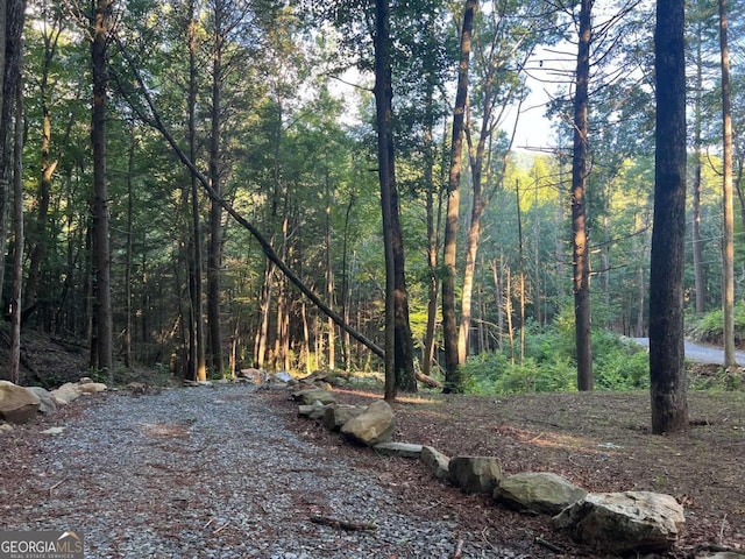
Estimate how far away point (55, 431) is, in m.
5.652
